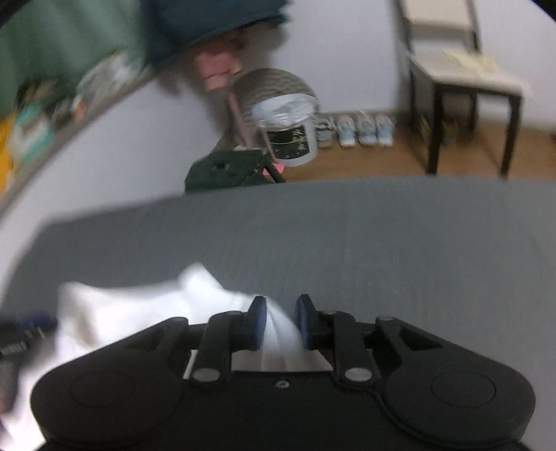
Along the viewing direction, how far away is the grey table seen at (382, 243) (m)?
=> It's 0.171 m away.
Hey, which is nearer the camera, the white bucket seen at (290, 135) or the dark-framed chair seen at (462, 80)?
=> It's the dark-framed chair.
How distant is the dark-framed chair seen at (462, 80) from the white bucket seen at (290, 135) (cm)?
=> Straight line: 82.2 cm.
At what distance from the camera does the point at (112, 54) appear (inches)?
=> Close to 27.5 in.
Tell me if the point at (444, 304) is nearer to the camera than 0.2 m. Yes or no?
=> Yes
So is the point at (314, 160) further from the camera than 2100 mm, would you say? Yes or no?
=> No
